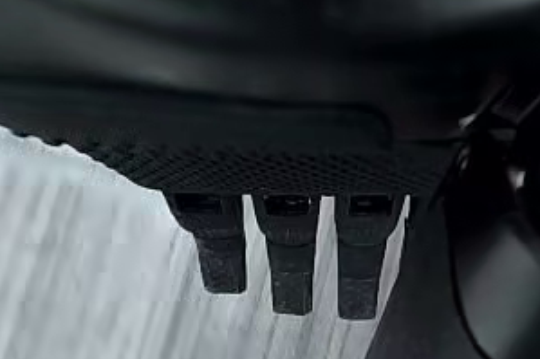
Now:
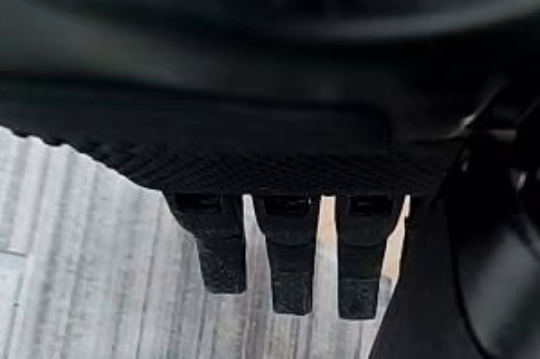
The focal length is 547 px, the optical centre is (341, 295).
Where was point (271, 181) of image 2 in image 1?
on the gripper
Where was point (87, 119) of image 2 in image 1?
on the gripper
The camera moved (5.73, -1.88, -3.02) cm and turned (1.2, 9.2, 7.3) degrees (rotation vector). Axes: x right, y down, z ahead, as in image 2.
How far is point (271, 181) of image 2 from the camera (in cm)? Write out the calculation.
In image 1: it moves with the camera, so can't triangulate
Depth by eye ~ 9.2 cm
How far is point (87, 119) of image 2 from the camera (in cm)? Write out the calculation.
In image 1: it moves with the camera, so can't triangulate
Depth by eye ~ 5.7 cm
